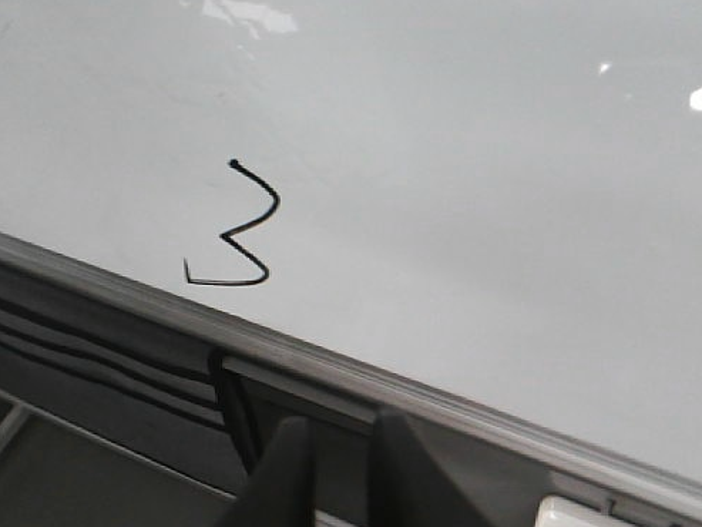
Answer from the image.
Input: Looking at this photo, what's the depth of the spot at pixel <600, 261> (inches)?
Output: 12.4
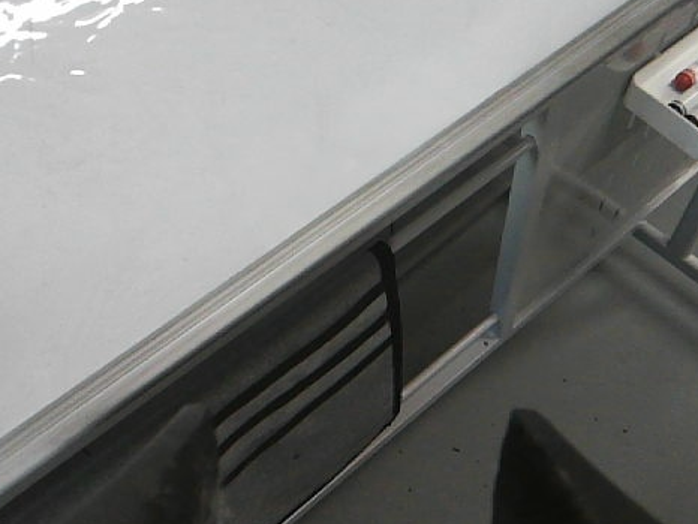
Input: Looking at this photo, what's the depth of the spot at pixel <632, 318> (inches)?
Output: 48.3
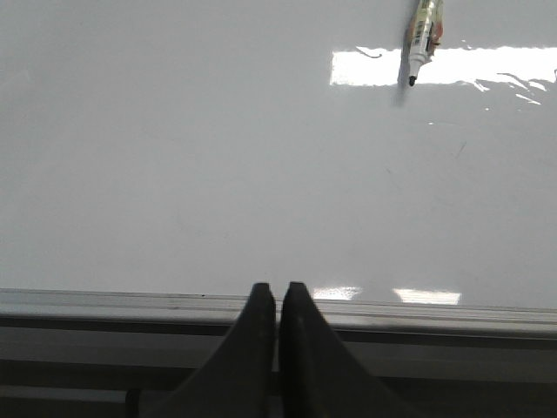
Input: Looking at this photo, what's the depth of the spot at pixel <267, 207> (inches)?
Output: 13.4
